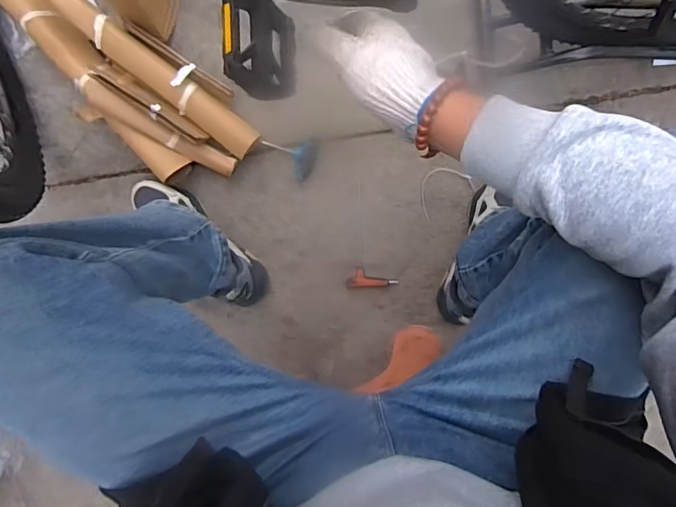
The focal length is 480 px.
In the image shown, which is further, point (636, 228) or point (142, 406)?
point (142, 406)

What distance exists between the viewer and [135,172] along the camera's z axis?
93.0 centimetres

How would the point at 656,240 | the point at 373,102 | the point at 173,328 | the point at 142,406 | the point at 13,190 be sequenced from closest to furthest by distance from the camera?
the point at 656,240
the point at 373,102
the point at 142,406
the point at 173,328
the point at 13,190

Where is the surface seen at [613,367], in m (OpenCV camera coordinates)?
(0.236, 0.098, 0.401)

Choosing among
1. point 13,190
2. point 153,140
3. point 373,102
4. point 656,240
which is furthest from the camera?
point 153,140

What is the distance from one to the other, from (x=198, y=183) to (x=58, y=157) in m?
0.282

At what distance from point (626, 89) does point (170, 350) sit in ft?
2.803

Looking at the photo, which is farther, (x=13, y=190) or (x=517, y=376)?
(x=13, y=190)

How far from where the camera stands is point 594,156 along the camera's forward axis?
0.326 m

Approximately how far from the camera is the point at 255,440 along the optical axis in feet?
1.595

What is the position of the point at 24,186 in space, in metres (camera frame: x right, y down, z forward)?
(-0.459, -0.098, 0.736)

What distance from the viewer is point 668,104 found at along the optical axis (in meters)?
0.828

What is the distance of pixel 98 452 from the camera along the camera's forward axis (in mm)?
451

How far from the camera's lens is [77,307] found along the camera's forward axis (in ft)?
1.426

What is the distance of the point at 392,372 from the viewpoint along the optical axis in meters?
0.730

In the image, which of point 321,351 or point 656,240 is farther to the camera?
point 321,351

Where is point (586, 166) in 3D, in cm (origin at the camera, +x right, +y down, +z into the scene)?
(17.3, -6.1, 32.8)

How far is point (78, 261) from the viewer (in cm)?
46.9

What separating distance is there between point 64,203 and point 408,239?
0.631 metres

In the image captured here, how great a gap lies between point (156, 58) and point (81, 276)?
0.512 m

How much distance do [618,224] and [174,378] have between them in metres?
0.398

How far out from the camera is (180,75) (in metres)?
0.822

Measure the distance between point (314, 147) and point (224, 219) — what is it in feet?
0.712
